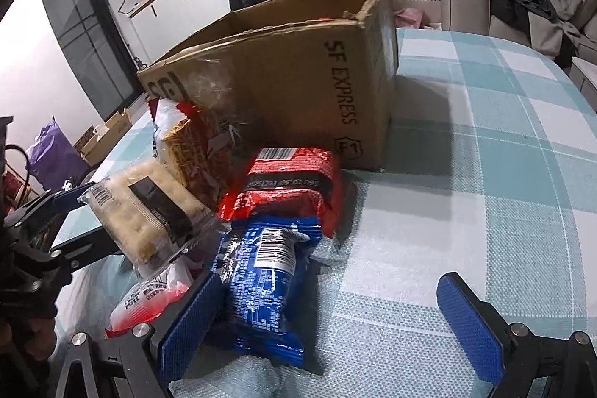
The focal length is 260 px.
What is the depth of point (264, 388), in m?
0.112
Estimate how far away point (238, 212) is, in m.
0.154
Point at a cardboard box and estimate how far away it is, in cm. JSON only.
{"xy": [309, 61], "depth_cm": 13.0}
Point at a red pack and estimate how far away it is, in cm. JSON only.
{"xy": [297, 182], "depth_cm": 15.3}
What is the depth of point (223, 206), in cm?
16.7
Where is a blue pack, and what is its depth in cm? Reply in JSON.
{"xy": [259, 264], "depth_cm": 12.5}
